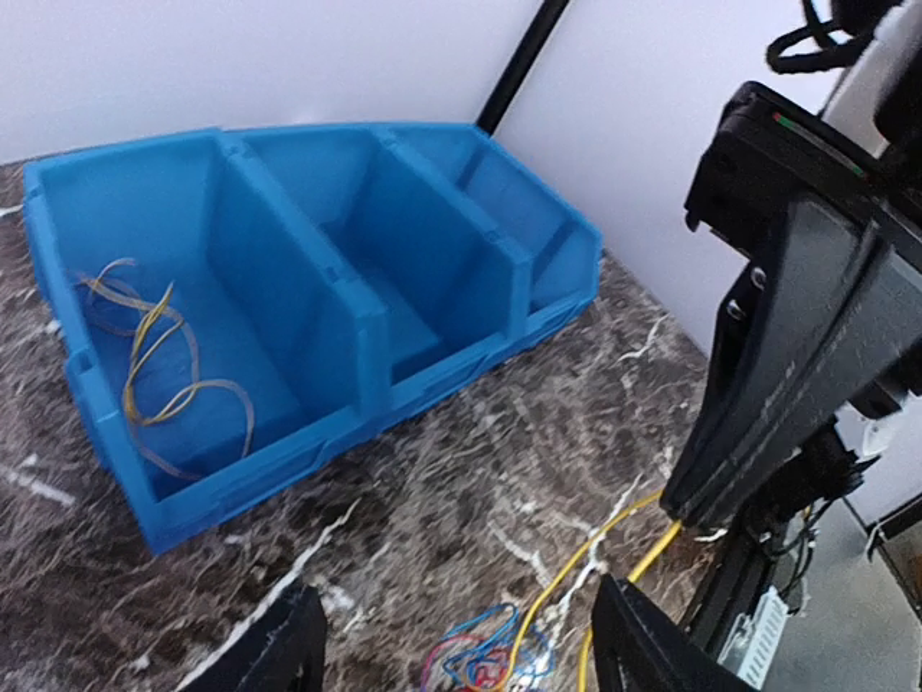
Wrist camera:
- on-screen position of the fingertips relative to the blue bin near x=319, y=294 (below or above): Below
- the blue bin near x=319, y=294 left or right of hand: Left
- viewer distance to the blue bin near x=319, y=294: 10.8 inches
